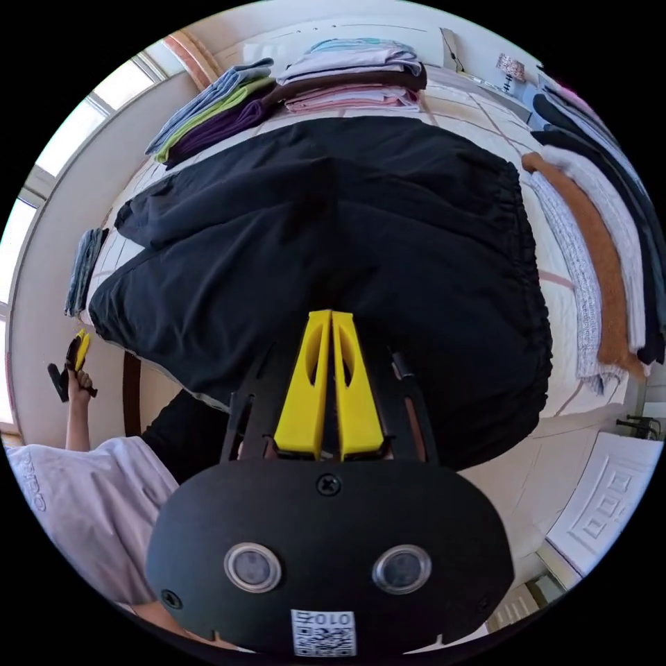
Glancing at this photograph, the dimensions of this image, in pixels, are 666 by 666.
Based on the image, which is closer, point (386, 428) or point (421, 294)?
point (386, 428)

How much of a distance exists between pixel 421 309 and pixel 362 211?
10.7 centimetres

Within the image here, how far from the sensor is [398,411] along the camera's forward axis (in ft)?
0.23

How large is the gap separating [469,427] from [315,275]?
0.623ft

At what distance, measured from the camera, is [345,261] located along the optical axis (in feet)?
0.53

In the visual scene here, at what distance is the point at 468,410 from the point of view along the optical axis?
13.1 centimetres

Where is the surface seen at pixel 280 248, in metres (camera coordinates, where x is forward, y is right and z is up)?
(0.179, -0.052, 0.093)

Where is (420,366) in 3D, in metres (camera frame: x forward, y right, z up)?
(0.144, 0.069, -0.020)

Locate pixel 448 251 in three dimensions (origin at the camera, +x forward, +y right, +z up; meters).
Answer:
(0.135, 0.096, 0.074)

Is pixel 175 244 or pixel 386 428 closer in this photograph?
pixel 386 428

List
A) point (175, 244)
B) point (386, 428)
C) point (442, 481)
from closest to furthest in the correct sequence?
point (442, 481), point (386, 428), point (175, 244)

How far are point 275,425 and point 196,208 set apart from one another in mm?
315

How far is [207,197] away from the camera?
0.19 m

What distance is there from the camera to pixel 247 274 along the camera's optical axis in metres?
0.19

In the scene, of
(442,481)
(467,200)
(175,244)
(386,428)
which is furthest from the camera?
(175,244)

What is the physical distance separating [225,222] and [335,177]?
0.15 metres

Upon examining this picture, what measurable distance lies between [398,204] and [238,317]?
0.20m

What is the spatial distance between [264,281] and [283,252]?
1.35 inches

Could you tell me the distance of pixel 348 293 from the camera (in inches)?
6.34

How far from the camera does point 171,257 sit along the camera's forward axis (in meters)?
0.23

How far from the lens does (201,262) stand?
213 mm

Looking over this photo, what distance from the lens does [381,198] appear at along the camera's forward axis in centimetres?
15.2

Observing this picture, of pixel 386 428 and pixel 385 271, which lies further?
pixel 385 271
